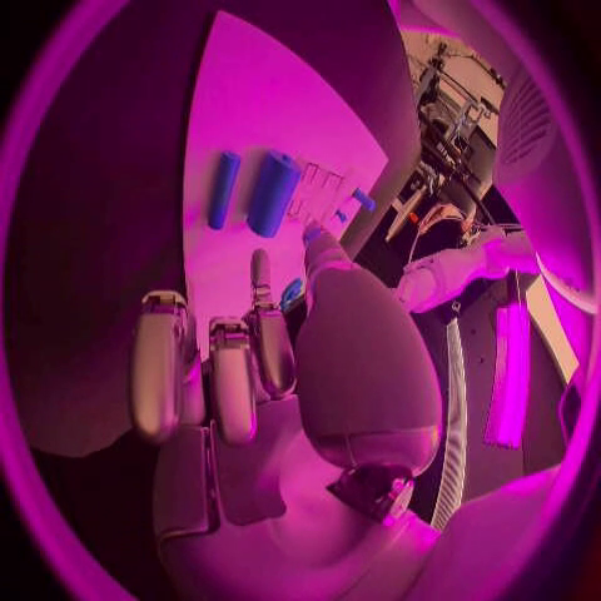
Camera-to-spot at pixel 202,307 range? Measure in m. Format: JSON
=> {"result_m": 0.197}
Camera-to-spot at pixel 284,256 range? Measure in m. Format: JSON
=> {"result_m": 0.275}
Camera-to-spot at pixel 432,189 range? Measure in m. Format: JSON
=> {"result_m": 1.012}
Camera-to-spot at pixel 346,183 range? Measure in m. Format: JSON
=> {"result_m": 0.246}
